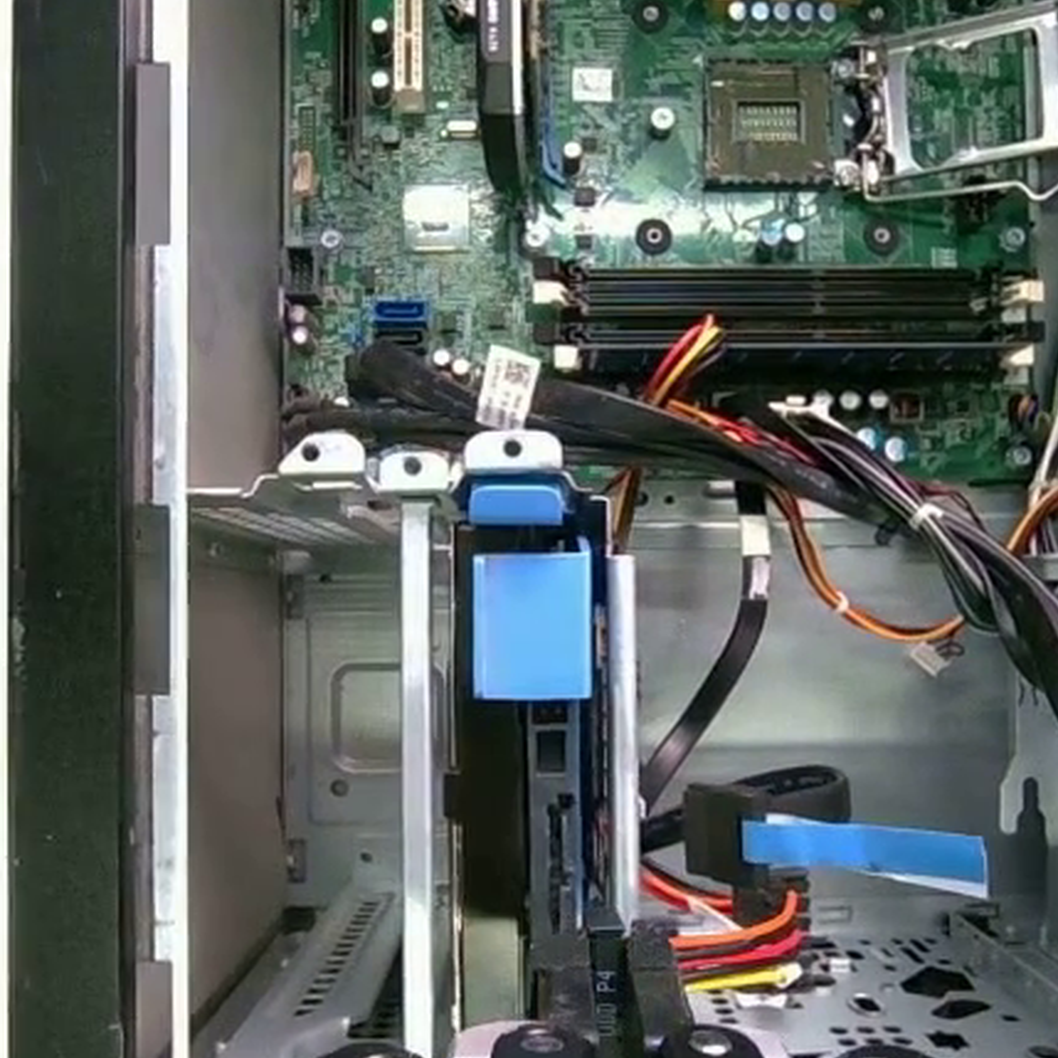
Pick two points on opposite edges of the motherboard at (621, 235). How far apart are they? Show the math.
True size ~ 24.3 cm
Edge pixels: (287, 235), (1029, 235)
Apparent size = 1029 - 287 = 742 px
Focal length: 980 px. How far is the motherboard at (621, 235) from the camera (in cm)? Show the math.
Distance = focal length * true size / apparent size = 980 * 24.3 / 742 = 32.1 cm
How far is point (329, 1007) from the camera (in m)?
0.222
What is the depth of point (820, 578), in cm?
30.5
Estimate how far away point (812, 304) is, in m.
0.313
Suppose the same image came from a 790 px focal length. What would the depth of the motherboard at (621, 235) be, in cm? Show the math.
Distance = focal length * true size / apparent size = 790 * 24.3 / 742 = 25.9 cm
